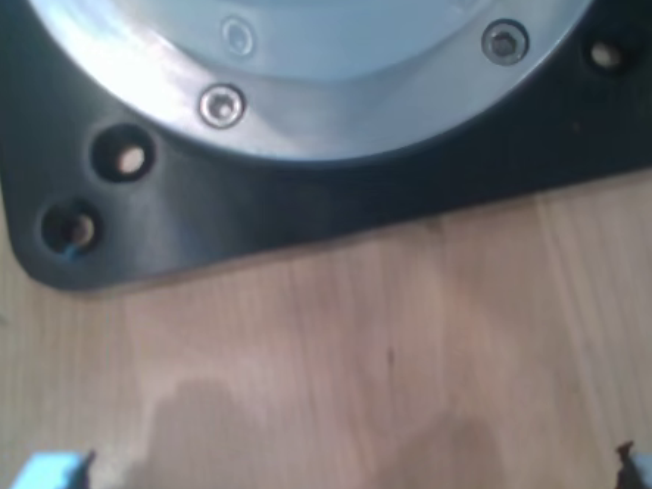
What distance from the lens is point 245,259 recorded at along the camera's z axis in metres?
0.177

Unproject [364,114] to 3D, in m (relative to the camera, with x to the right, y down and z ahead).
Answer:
(0.007, -0.023, 0.157)

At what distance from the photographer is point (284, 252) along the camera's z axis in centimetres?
17.6

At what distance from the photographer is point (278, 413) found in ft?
0.569

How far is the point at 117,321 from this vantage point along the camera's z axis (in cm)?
17.8

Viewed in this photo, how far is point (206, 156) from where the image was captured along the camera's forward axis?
0.166 meters

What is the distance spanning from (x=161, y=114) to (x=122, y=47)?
0.015 meters

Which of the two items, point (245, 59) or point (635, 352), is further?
point (635, 352)

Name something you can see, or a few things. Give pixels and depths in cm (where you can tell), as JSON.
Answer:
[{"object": "round silver ring", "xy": [328, 96]}, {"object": "black plate", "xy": [343, 190], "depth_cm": 16.2}, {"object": "wooden table", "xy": [430, 346], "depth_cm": 17.2}]

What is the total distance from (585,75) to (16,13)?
109 millimetres

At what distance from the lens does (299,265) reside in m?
0.176

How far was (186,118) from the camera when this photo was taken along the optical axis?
163 millimetres

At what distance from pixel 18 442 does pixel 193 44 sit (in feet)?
0.292

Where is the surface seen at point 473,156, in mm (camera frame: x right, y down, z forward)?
(26, -16, 159)

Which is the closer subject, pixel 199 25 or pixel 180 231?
pixel 199 25

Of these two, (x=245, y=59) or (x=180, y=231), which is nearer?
(x=245, y=59)

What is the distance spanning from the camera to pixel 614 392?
167 millimetres

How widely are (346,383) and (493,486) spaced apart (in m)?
0.034
